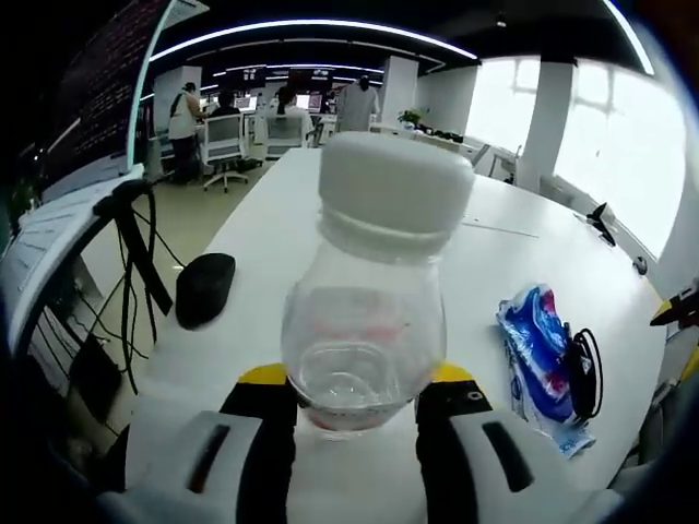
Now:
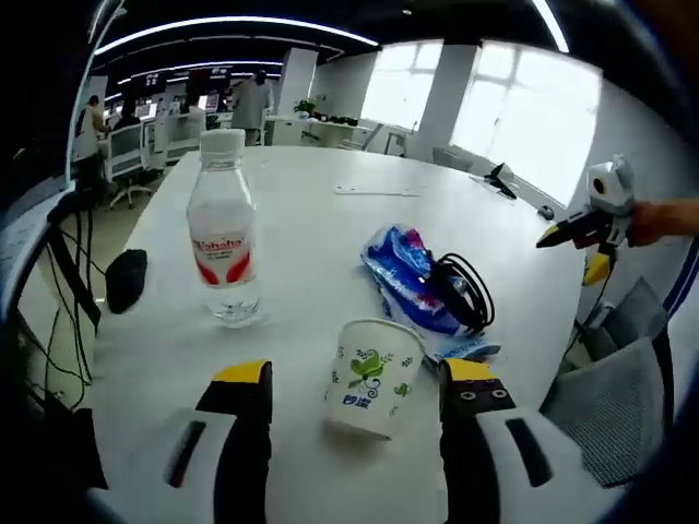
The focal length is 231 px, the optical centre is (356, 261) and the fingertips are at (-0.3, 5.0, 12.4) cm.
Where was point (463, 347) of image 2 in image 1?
[570, 440]
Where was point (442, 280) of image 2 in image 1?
[576, 364]
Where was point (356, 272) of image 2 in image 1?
[488, 333]
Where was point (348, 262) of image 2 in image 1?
[480, 318]
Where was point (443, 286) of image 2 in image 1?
[575, 369]
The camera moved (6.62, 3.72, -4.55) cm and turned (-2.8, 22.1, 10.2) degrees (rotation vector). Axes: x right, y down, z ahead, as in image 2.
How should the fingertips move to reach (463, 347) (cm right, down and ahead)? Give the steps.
In image 1: (570, 440)
Lens distortion: too large to triangulate
Depth by eye ≈ 21.7 cm
Right of the camera ≈ 11.5 cm
Down from the camera ≈ 9.3 cm
From the fingertips = (right, down, depth) - fingertips = (11.5, 9.3, 21.7) - (-0.3, 5.0, 12.4) = (11.8, 4.3, 9.3) cm
Between the fingers? no
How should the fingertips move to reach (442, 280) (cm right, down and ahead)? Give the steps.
In image 1: (576, 364)
Lens distortion: too large to triangulate
Depth by eye ≈ 25.3 cm
Right of the camera ≈ 9.9 cm
Down from the camera ≈ 2.1 cm
From the fingertips = (right, down, depth) - fingertips = (9.9, 2.1, 25.3) - (-0.3, 5.0, 12.4) = (10.2, -2.9, 12.9) cm
Between the fingers? no
